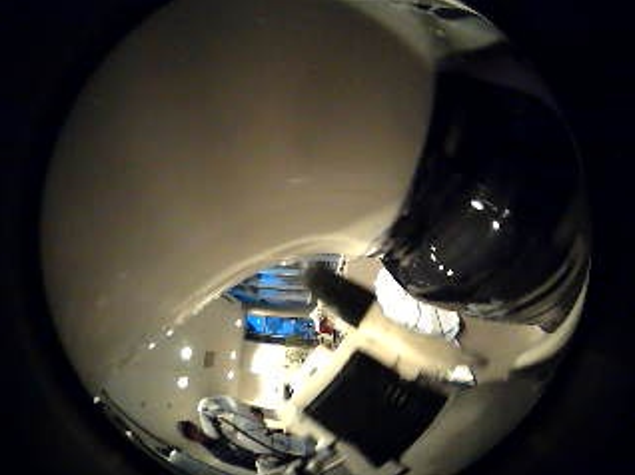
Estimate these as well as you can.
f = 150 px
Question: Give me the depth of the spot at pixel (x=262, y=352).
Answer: It's about 531.4 centimeters away.

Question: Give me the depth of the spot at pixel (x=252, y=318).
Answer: It's about 626.3 centimeters away.

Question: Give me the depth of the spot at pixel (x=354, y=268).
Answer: It's about 77.1 centimeters away.

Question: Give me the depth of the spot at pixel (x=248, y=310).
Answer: It's about 606.3 centimeters away.

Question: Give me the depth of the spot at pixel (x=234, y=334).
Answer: It's about 514.0 centimeters away.

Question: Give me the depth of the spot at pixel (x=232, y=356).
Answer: It's about 456.8 centimeters away.

